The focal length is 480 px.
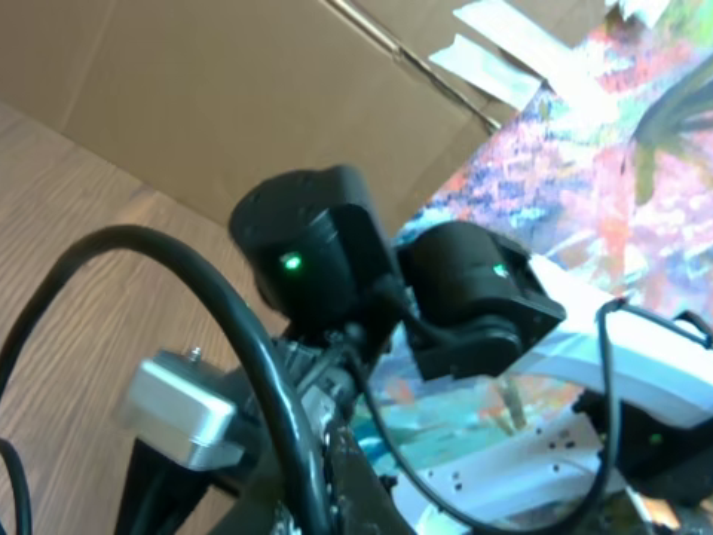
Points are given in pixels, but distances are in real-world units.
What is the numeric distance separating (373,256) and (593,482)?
28.3cm

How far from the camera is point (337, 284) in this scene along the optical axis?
235 millimetres

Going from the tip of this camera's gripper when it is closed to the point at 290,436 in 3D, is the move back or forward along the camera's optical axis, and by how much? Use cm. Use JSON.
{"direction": "back", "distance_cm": 2.1}

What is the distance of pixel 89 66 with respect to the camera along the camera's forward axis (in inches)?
28.36

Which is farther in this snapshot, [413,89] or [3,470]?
[413,89]

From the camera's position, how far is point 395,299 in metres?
0.249

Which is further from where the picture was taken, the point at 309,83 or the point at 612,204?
the point at 612,204

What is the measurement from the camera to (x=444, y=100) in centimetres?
78.3

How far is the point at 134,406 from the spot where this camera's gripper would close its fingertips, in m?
0.102

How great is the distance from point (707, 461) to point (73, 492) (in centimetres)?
53.2

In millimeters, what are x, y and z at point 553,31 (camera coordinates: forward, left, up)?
(735, -290, 350)

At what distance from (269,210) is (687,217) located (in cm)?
100.1

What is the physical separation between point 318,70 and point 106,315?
47.5cm

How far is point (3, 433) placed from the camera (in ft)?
1.434

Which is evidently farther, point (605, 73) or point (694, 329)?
point (605, 73)

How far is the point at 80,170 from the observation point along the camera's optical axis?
75.5 centimetres

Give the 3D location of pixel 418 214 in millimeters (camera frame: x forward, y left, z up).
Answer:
(925, -114, 100)

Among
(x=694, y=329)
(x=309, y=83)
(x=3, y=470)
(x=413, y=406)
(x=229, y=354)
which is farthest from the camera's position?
(x=413, y=406)

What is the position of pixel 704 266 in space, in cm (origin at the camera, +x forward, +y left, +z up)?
(104.1, -71.4, 0.2)

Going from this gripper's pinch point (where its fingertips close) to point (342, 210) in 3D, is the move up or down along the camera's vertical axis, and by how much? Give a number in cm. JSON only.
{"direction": "up", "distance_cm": 5.9}

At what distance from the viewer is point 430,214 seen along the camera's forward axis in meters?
0.931

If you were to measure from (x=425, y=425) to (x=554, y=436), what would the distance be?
3.064 feet

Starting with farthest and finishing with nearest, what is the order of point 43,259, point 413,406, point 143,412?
point 413,406
point 43,259
point 143,412

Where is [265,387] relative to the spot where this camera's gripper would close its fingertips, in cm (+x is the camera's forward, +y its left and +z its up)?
(-1.9, 0.6, 1.5)

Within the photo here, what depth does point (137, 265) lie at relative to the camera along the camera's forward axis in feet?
2.282

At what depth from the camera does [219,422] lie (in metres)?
0.160

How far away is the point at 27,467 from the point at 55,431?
4.3 cm
